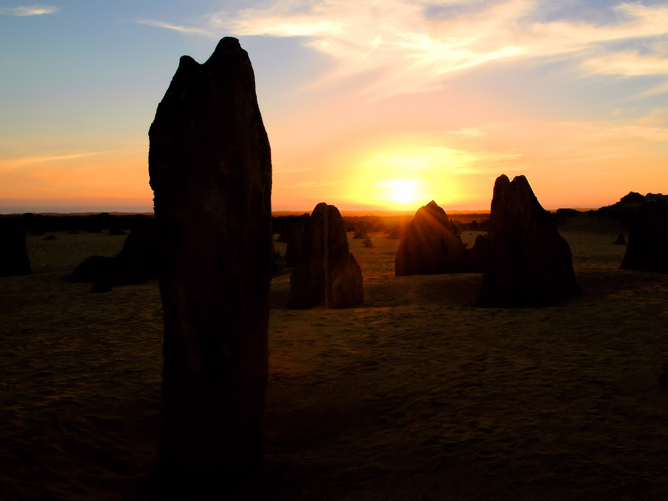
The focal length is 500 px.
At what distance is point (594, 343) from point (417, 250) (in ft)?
26.0

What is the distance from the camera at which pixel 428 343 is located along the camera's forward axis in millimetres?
6922

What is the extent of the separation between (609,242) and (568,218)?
12.4 m

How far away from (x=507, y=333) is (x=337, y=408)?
3491 millimetres

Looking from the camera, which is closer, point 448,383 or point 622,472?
point 622,472

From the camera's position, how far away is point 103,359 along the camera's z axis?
21.2 feet

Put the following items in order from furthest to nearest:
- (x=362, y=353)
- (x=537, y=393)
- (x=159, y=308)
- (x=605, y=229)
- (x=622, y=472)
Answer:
1. (x=605, y=229)
2. (x=159, y=308)
3. (x=362, y=353)
4. (x=537, y=393)
5. (x=622, y=472)

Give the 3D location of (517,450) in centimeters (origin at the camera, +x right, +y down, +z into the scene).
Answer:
(127, 138, 338)

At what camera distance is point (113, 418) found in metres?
4.52

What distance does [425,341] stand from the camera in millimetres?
7021

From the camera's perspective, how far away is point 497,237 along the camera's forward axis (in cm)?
960

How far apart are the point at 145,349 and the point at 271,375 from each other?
89.7 inches

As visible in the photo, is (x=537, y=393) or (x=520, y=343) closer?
(x=537, y=393)

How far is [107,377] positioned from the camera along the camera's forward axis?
5.63 metres

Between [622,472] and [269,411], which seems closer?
[622,472]

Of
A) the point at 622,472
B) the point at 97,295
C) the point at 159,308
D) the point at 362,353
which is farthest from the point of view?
the point at 97,295

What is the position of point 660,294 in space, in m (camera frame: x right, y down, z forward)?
(6.11, 0.82, 9.04)

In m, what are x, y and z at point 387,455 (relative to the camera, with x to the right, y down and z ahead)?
(0.39, 1.50, 3.62)

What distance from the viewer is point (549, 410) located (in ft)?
13.4

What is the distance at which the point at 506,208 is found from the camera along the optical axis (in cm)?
954

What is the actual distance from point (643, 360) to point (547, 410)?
206cm

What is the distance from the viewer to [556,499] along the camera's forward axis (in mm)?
2745

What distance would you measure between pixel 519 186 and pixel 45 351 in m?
8.36
